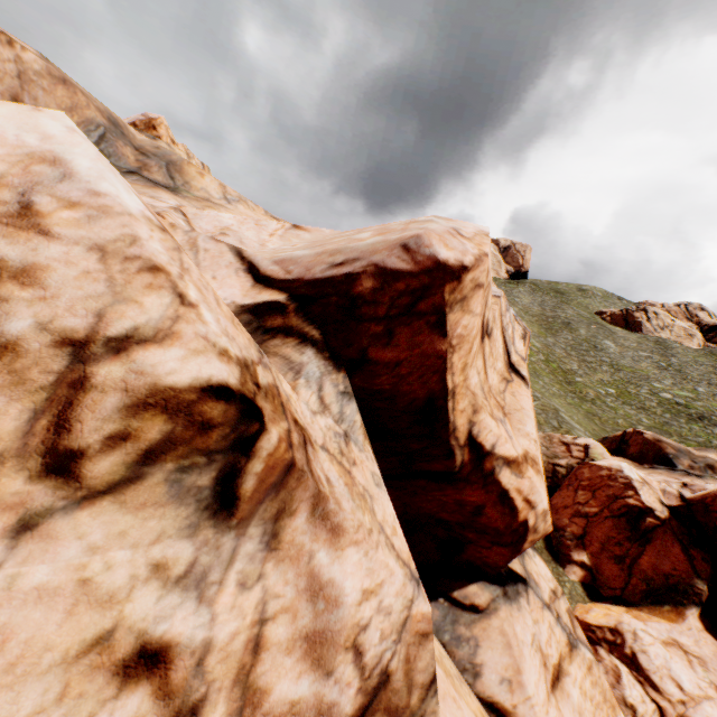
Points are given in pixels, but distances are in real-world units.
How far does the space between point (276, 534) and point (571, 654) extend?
1036 cm

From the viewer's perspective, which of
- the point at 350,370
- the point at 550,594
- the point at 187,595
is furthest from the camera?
the point at 550,594

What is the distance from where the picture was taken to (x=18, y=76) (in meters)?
10.8

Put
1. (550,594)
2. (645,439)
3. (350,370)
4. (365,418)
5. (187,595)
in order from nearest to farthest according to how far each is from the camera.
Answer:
(187,595), (350,370), (365,418), (550,594), (645,439)

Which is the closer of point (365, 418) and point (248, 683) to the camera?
point (248, 683)

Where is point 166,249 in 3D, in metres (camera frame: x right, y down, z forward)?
(-2.28, -1.30, 4.25)

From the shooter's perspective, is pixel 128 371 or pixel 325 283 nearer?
pixel 128 371

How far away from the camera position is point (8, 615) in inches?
108

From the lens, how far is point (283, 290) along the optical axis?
21.5ft

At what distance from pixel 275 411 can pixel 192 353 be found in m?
1.28

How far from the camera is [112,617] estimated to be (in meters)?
3.13

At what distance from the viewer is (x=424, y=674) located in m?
4.86

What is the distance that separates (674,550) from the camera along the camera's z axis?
15555mm

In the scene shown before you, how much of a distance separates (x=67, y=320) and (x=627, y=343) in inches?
2882

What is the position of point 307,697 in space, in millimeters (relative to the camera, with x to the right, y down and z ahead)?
(-562, 3735, 3951)

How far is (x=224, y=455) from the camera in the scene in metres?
3.69

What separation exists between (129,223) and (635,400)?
5029cm

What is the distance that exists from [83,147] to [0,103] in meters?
0.82

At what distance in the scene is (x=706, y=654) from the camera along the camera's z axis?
1262 centimetres

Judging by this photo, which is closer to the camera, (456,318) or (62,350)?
(62,350)

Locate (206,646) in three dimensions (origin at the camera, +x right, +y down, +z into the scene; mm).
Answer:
(-1480, 2812, 3494)

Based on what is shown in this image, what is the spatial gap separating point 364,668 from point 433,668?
117 centimetres

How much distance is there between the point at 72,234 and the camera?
3.60 meters
